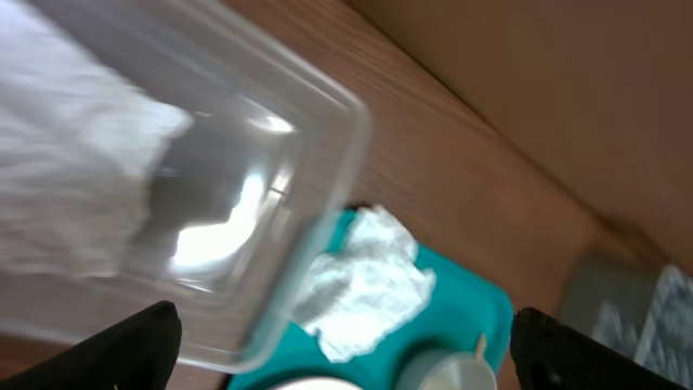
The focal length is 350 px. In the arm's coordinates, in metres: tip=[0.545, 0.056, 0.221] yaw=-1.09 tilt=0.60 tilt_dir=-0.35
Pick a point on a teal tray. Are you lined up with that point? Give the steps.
Teal tray: at (468, 310)
Where the gripper would land, going straight down: (227, 221)
Gap right in the picture ≈ 0.273 m
Gap up in the picture ≈ -0.122 m
Picture right, in the arm's axes = (cos(yaw), sin(yaw)) = (cos(-1.09), sin(-1.09)) = (0.462, -0.887)
Picture up, in the arm's axes = (-sin(yaw), cos(yaw)) = (0.887, 0.462)
Move = gap right × picture right + gap up × picture up = 0.273 × (0.462, -0.887) + (-0.122) × (0.887, 0.462) = (0.018, -0.299) m
New position = tip + move = (0.545, 0.056) + (0.018, -0.299) = (0.563, -0.243) m
Length of the move = √(0.018² + (-0.299)²) = 0.300 m
Lined up (within 0.02 m)? 0.300 ≥ 0.02, so no
